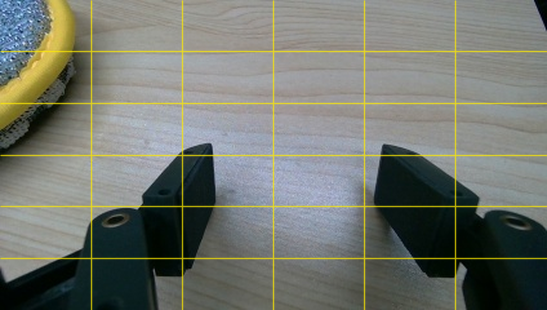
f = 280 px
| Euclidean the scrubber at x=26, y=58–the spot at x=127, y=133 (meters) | 0.046 |
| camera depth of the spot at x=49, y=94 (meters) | 0.118 |
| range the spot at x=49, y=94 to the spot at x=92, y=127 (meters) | 0.020 |
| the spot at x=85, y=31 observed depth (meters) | 0.153 |
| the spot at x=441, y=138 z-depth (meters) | 0.123 |
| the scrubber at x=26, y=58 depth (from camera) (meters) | 0.110 |
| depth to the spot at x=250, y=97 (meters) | 0.132 |
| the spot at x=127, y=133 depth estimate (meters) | 0.122 |
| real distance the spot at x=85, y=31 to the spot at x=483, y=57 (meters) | 0.215 |
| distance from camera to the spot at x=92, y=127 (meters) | 0.124 |
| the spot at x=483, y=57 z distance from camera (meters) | 0.147 |
